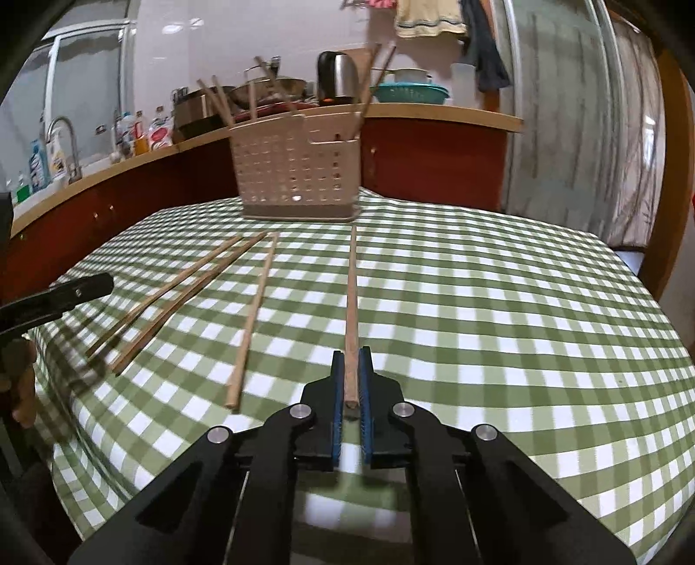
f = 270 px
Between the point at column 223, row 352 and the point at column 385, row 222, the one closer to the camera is the point at column 223, row 352.
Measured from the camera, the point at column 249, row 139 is 0.301 m away.
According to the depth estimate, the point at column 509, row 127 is 0.443 m from the camera.
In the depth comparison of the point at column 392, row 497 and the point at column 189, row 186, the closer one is the point at column 392, row 497.
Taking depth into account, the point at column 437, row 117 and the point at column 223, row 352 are 0.630 m apart.
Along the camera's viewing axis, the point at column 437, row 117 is 0.498 m out.
